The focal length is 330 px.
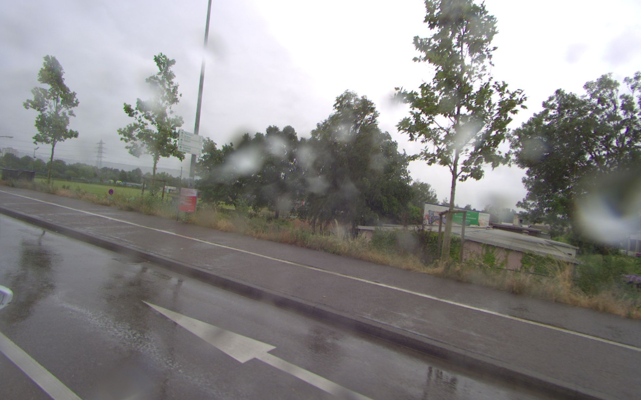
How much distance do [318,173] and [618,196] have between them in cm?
2594

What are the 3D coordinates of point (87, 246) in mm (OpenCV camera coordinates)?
(-5231, 803, 7359)

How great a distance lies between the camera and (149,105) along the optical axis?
15.0 meters

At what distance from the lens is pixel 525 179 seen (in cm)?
3043

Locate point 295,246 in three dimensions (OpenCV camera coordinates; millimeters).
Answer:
(-814, 1091, 10045)

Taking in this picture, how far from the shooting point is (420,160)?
9594 mm

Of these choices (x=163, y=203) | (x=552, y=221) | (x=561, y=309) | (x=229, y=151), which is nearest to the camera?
(x=561, y=309)

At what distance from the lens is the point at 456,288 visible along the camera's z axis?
676 cm

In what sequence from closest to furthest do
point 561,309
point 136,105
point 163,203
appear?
point 561,309 → point 163,203 → point 136,105

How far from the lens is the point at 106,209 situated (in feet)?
45.5

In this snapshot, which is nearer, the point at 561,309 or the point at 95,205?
the point at 561,309

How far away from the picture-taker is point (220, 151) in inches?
2021

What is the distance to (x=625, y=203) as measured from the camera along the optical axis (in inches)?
939

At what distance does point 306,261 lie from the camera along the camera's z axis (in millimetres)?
7775

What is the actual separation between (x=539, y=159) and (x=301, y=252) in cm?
2527

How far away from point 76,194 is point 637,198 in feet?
119

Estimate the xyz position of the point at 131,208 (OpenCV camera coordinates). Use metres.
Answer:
(-8.16, -0.03, 14.10)

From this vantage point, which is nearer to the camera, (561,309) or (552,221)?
(561,309)

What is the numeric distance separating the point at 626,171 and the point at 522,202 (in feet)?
24.0

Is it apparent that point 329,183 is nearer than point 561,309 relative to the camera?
No

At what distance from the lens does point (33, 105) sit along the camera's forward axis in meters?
21.0

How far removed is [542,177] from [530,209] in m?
4.36

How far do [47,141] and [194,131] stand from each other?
15756 millimetres
